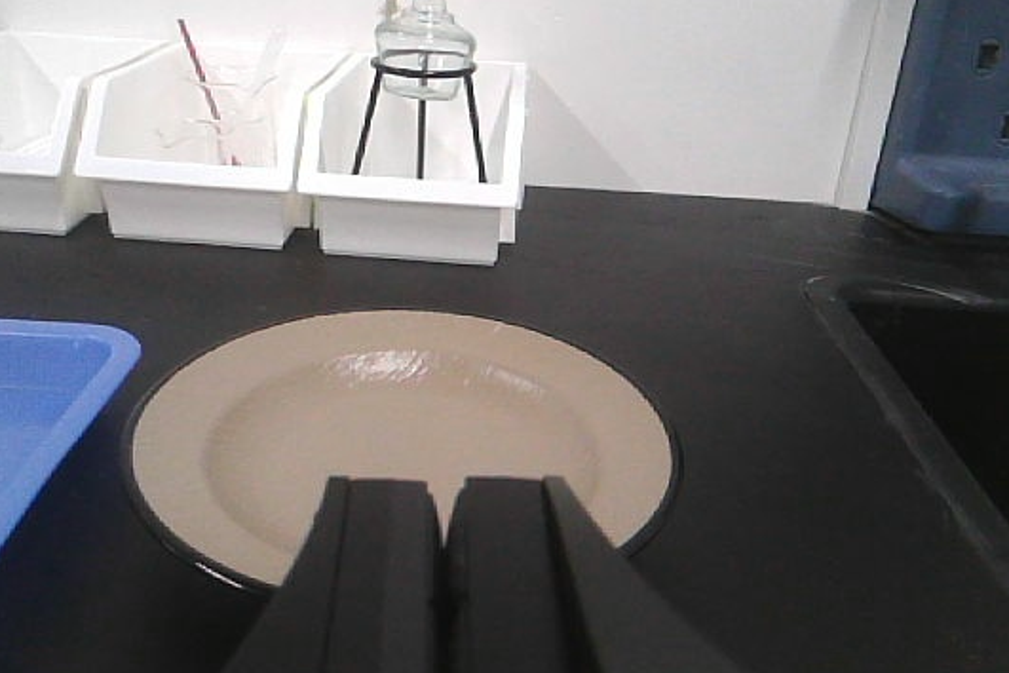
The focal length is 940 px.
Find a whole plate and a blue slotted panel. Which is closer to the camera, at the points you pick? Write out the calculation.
Whole plate: pixel (401, 424), depth ~ 43.4 cm
Blue slotted panel: pixel (981, 44), depth ~ 76.4 cm
Comparison: 43.4 < 76.4
Closer: whole plate
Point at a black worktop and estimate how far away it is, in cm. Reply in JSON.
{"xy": [734, 310], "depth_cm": 63.0}
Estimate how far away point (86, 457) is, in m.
0.447
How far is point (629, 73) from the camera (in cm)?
82.3
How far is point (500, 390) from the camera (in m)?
0.454
